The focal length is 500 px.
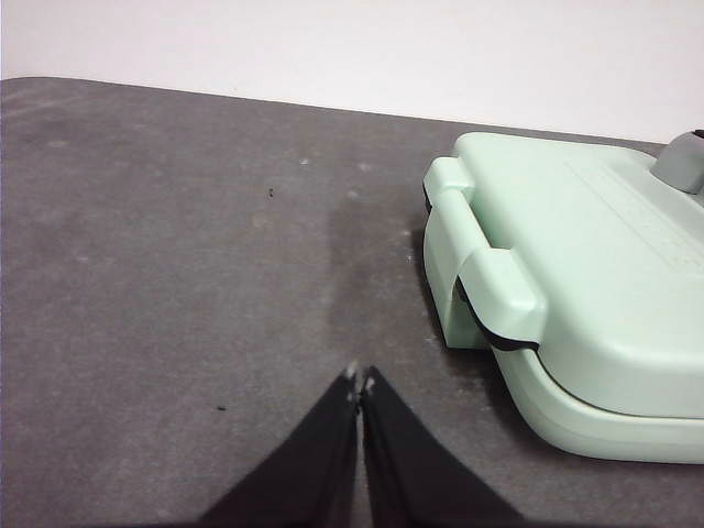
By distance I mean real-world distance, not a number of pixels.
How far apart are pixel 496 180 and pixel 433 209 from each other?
0.044 m

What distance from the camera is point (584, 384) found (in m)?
0.202

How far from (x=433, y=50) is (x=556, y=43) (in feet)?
0.534

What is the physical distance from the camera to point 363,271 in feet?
1.203

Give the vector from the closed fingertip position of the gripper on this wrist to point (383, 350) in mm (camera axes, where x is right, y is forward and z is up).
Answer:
(13, 177, -22)

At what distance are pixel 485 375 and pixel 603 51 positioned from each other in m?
0.576

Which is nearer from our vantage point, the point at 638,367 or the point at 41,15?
the point at 638,367

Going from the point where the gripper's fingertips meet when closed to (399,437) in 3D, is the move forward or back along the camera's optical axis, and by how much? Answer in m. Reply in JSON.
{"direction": "back", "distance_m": 0.038}

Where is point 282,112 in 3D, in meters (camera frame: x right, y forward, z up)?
(-0.101, 0.644, 0.196)

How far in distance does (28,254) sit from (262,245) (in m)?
0.153

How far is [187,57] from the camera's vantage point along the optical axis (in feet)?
2.105

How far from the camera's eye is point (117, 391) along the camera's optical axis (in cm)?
25.2

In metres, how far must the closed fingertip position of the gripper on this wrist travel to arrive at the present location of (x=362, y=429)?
0.011

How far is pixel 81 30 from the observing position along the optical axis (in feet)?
2.015

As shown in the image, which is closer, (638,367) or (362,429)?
(362,429)

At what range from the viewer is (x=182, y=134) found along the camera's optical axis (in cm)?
54.0

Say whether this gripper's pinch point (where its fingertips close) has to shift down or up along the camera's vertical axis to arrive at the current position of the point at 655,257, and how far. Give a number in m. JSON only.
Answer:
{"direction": "up", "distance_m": 0.033}

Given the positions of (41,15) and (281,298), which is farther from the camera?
(41,15)

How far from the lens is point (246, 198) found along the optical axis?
17.20 inches

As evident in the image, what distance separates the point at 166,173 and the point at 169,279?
16.7cm

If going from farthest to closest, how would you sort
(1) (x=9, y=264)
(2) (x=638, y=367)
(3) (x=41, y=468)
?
1. (1) (x=9, y=264)
2. (3) (x=41, y=468)
3. (2) (x=638, y=367)

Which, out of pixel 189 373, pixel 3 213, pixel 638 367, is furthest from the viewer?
pixel 3 213

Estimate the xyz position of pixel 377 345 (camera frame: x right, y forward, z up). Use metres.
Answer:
(0.011, 0.303, -0.049)

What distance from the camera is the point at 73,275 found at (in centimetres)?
32.2

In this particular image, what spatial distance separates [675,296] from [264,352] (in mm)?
209

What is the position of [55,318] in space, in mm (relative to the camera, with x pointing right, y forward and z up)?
(-175, 289, -31)

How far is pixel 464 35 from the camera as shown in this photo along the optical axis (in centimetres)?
65.2
